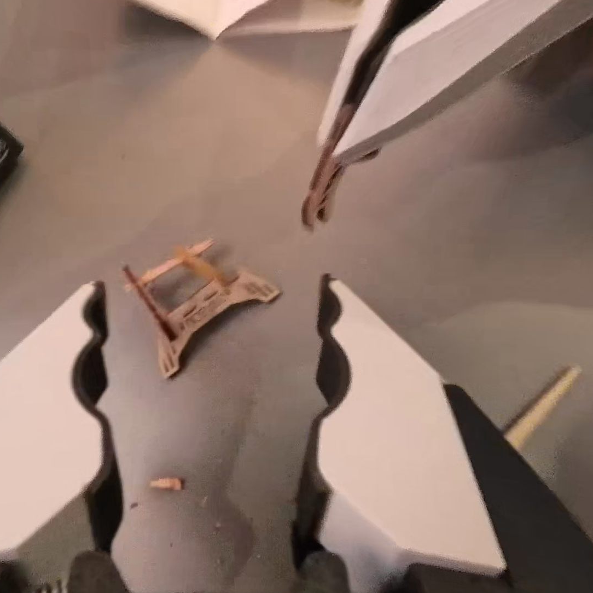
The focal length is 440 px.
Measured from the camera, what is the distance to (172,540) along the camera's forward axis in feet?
0.484

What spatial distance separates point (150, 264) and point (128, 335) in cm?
3.3

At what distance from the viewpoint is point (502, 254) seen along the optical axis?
0.622 feet

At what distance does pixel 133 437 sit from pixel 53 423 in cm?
9.5

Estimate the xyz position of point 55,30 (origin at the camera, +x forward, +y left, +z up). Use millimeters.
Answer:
(235, 137, 148)

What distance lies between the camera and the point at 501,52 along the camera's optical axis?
4.23 inches

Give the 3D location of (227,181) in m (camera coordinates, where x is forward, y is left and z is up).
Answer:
(0.201, 0.034, 0.051)

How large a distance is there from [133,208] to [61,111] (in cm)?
7.5

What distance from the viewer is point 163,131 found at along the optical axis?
0.690 feet

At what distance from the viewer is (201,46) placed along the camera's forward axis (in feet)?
0.752

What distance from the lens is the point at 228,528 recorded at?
150 mm

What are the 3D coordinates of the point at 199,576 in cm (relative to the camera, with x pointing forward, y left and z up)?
(14.4, 3.5, -9.8)

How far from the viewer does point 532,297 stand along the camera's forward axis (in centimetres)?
18.3

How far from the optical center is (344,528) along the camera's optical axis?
6.9 centimetres

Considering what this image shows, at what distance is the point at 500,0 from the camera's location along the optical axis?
0.337ft
